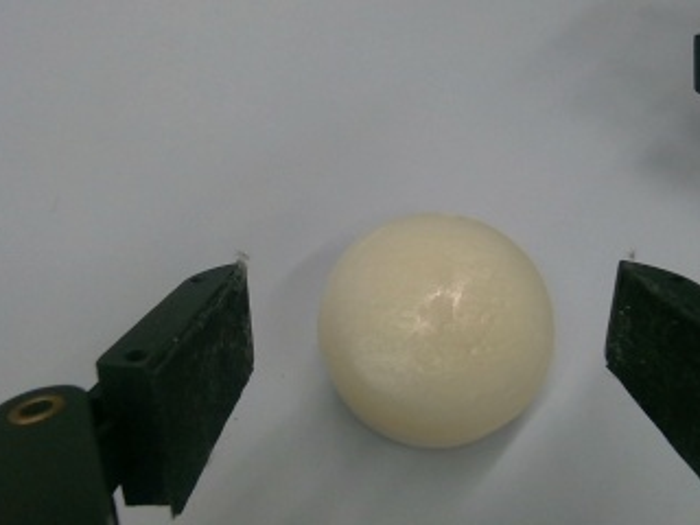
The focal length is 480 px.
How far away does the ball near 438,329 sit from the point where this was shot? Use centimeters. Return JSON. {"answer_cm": 12.1}
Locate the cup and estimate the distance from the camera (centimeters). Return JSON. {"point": null, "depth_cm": null}
